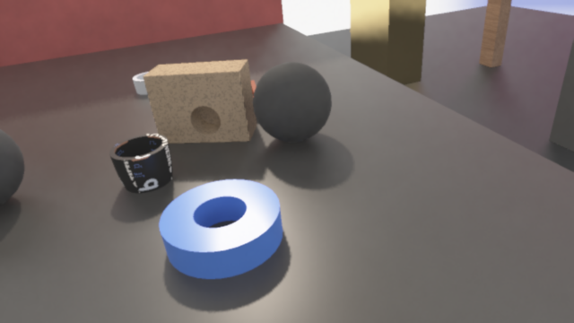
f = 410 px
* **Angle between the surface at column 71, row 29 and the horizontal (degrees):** 90
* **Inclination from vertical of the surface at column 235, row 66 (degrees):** 89
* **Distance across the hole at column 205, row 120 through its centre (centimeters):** 2.7
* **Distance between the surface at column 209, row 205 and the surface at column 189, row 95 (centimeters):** 13.1
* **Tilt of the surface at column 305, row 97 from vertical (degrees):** 25
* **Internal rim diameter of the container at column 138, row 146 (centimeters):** 3.5
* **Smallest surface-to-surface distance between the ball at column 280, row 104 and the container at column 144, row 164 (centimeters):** 7.4
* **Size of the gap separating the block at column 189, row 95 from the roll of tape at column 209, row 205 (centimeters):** 9.6
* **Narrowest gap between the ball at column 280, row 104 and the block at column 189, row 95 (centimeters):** 0.7
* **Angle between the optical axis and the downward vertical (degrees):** 61
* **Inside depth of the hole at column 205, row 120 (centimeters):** 2.3
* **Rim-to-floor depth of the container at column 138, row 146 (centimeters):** 2.5
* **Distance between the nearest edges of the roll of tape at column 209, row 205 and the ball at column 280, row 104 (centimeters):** 7.0
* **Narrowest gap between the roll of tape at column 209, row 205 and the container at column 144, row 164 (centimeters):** 4.7
